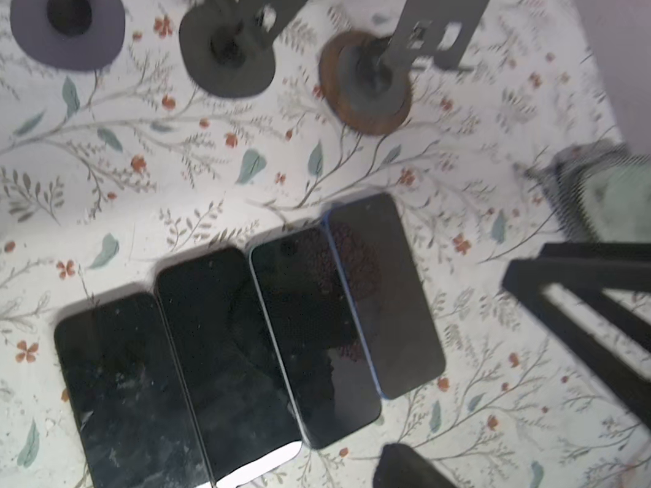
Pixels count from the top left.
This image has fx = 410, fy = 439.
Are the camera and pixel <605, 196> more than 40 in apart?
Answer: no
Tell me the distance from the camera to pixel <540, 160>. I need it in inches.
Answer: 18.7 in
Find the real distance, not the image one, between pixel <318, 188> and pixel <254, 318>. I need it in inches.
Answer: 4.5 in
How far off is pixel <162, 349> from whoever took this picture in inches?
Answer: 9.9 in
